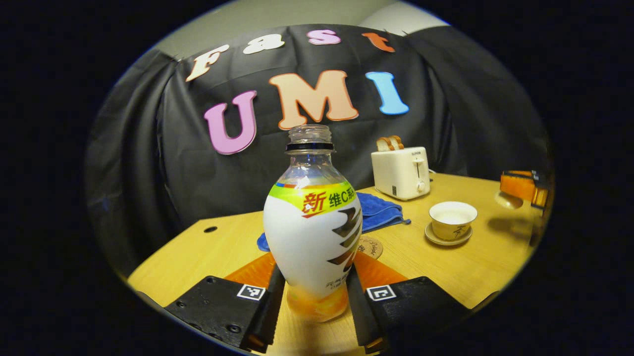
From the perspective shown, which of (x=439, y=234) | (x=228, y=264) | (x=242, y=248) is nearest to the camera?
(x=439, y=234)

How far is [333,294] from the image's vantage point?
92 millimetres

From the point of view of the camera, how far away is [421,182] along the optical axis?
1.357ft

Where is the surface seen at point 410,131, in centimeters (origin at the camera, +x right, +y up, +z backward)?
(49.1, 29.6, -70.9)

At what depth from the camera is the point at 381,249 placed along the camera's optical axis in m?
0.225

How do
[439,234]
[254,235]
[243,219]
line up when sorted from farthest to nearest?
[243,219] > [254,235] > [439,234]

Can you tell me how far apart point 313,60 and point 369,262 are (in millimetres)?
944

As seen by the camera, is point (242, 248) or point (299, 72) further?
point (299, 72)

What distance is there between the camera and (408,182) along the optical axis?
425 millimetres

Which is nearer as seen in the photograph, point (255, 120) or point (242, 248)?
point (242, 248)

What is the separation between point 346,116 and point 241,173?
57.6 cm

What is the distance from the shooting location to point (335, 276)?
3.25 inches

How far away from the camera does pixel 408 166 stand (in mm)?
417

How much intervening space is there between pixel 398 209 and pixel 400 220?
55 millimetres

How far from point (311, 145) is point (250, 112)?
2.299 feet

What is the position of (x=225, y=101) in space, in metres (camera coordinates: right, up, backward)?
(-0.467, 0.449, -0.608)

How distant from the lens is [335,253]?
3.02 inches

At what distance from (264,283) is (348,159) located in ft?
2.307

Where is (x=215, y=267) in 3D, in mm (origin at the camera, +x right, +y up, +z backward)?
(-204, -198, -220)

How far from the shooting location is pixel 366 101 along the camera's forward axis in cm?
69.3

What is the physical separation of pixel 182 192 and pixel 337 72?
40.16 inches

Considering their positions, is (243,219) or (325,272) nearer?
(325,272)

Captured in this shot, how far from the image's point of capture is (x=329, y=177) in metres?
0.086
